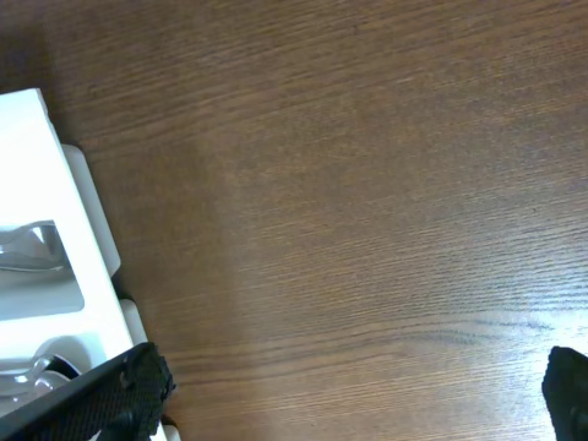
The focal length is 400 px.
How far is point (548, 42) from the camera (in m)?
0.209
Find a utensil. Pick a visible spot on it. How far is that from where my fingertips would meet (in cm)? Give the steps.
Where the fingertips would meet: at (352, 365), depth ≈ 9.5 cm
Utensil: at (26, 249), depth ≈ 25.8 cm
Forward = object depth - fingertip depth = 25.8 - 9.5 = 16.3 cm
Right of the fingertips ≈ -21.4 cm
Down from the fingertips ≈ -1.5 cm
Total distance = sqrt(forward^2 + right^2 + down^2) = sqrt(16.3^2 + (-21.4)^2 + (-1.5)^2) = 26.9 cm
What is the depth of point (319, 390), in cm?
27.7
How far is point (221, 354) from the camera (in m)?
0.276
